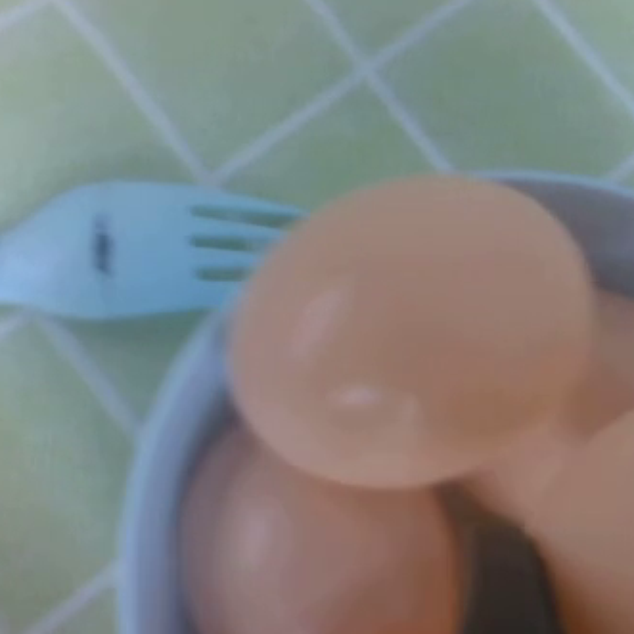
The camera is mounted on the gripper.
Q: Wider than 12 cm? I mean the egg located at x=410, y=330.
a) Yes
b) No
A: b
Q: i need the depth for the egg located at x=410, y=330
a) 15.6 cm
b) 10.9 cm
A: a
